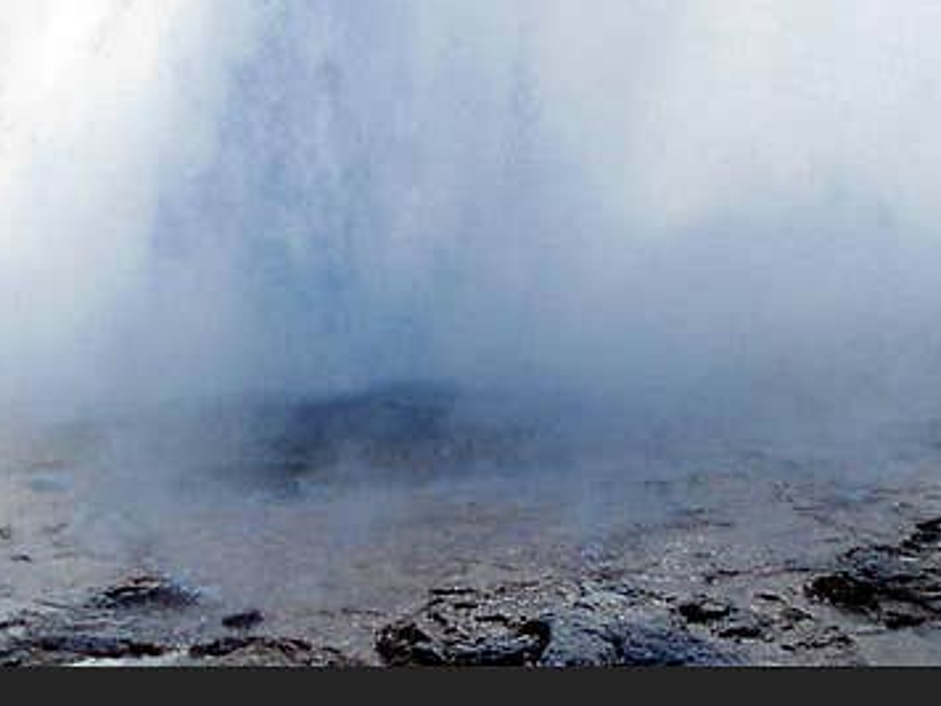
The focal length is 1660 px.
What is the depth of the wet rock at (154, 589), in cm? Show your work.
Opposite edges: (95, 597), (198, 594)
Real size ≈ 38.9 cm
Size in pixels = √((198 − 95)² + (597 − 594)²) = 103 px
Depth = focal length × real size ÷ size in pixels = 1660 × 38.9 ÷ 103 = 626.9 cm
